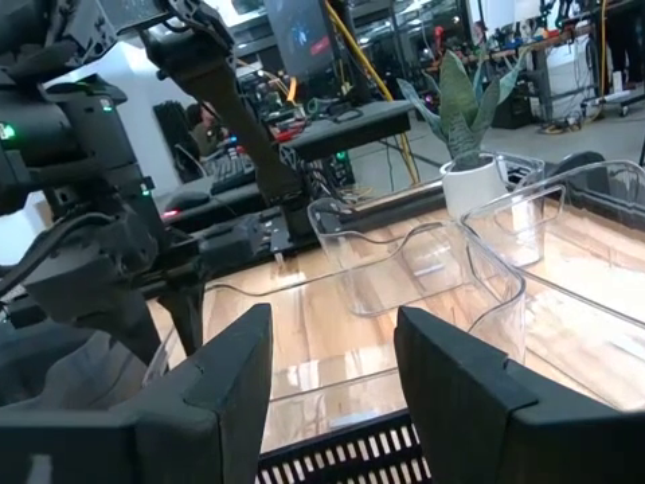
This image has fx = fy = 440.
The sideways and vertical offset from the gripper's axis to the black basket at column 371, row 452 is 3.4 cm to the right and 15.4 cm down.
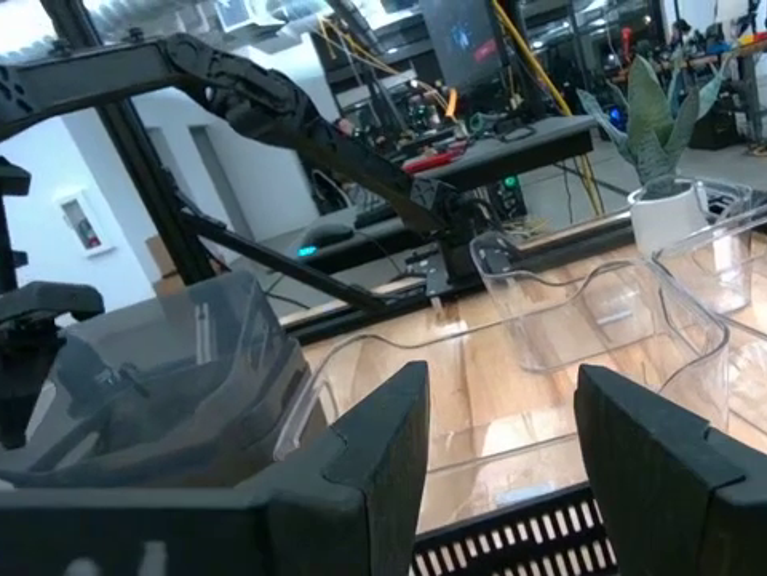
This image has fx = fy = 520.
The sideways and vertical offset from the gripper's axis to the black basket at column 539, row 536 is 3.0 cm to the right and 15.4 cm down.
